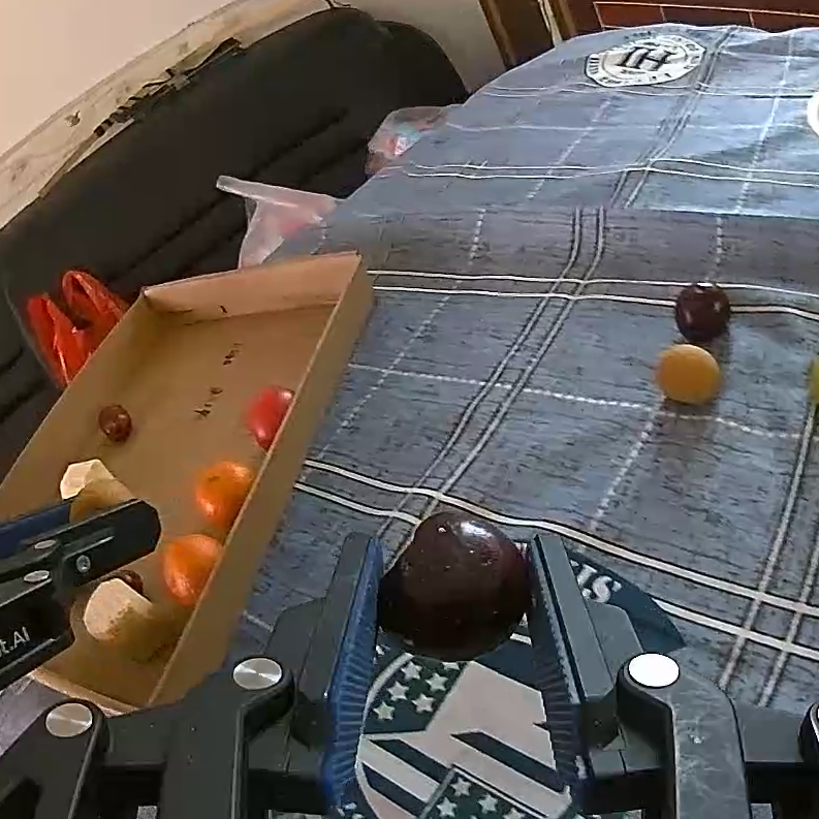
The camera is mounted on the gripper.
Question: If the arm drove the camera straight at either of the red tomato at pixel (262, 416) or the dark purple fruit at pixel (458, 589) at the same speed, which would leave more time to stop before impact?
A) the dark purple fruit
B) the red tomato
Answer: B

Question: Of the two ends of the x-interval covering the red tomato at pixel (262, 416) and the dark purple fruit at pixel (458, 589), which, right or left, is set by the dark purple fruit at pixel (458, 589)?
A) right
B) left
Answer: A

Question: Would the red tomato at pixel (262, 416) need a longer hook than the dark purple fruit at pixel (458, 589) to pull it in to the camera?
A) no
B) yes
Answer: B

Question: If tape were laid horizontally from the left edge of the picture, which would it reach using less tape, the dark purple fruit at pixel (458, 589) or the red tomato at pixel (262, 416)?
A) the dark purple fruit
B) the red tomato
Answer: B

